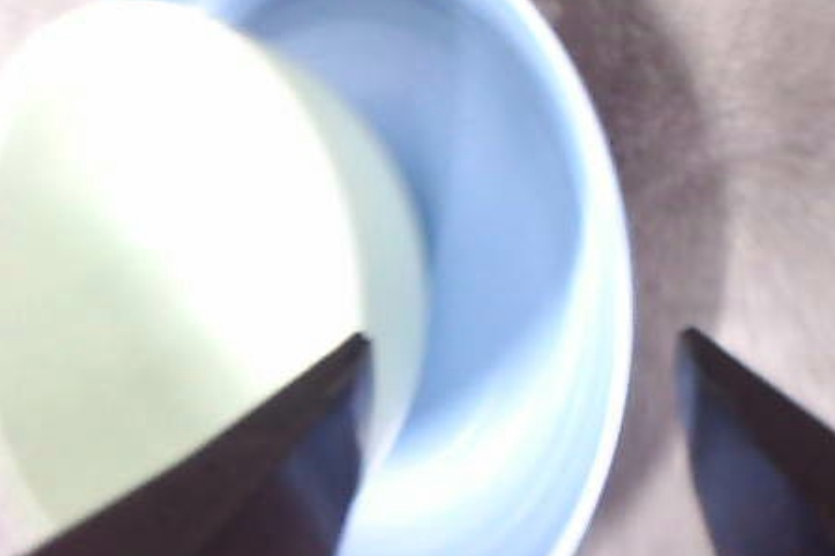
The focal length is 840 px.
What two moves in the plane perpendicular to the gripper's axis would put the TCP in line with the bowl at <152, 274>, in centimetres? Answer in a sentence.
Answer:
Move 10.4 cm left and 4.5 cm down.
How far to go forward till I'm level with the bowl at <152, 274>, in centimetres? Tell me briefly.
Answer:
10.6 cm or so.
